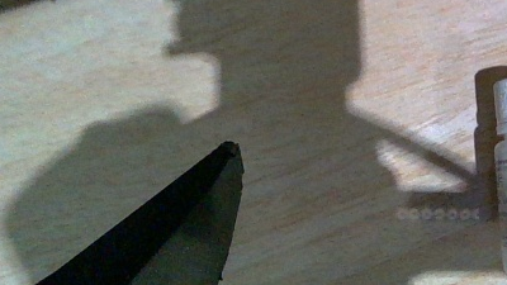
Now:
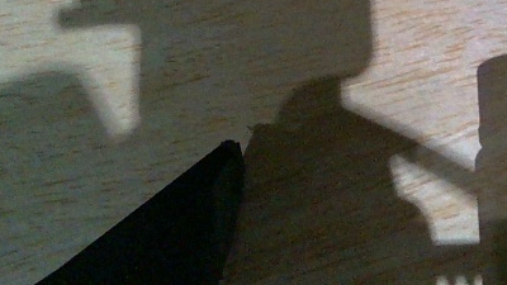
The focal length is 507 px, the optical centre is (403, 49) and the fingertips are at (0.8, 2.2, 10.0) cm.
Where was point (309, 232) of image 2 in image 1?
[334, 188]
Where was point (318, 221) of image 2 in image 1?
[340, 181]
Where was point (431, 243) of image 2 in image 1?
[411, 191]
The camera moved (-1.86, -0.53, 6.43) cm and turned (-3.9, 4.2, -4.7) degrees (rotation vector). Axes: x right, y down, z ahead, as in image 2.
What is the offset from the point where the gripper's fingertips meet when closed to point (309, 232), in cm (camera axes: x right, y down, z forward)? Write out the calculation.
Same point in image 1: (334, 188)
Lens distortion: small
Without the rotation = (334, 188) rotated by (3.9, -4.2, 4.7) degrees = (287, 146)
Disparity in y = 146 - 232 = -86 px
Pixels from centre = 146 - 49 = 97 px
Depth = (focal length × move down - pixels from centre × move ahead) / disparity = (507 × (-0.53) - 97 × 6.43) / (-86) = (-268.71 - 623.71) / (-86) = -892.42 / (-86) = 10.4 cm
Right of the camera = (x - centre x) × depth / focal length = (309 - 403) × 10.4 / 507 = -1.9 cm
Down from the camera = (y - centre y) × depth / focal length = (232 - 49) × 10.4 / 507 = 3.8 cm
Offset = (right, down, depth) - fingertips = (-1.9, 3.8, 10.4) - (0.8, 2.2, 10.0) = (-2.7, 1.6, 0.4) cm
If I closed now, would that point be between the fingertips? maybe
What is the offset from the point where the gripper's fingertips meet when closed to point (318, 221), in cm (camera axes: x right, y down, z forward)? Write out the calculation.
Same point in image 1: (340, 181)
Lens distortion: small
Without the rotation = (340, 181) rotated by (3.9, -4.2, 4.7) degrees = (294, 139)
Disparity in y = 139 - 221 = -82 px
Pixels from centre = 139 - 49 = 90 px
Depth = (focal length × move down - pixels from centre × move ahead) / disparity = (507 × (-0.53) - 90 × 6.43) / (-82) = (-268.71 - 578.7) / (-82) = -847.41 / (-82) = 10.3 cm
Right of the camera = (x - centre x) × depth / focal length = (318 - 403) × 10.3 / 507 = -1.7 cm
Down from the camera = (y - centre y) × depth / focal length = (221 - 49) × 10.3 / 507 = 3.5 cm
Offset = (right, down, depth) - fingertips = (-1.7, 3.5, 10.3) - (0.8, 2.2, 10.0) = (-2.5, 1.3, 0.3) cm
If I closed now, would that point be between the fingertips? maybe
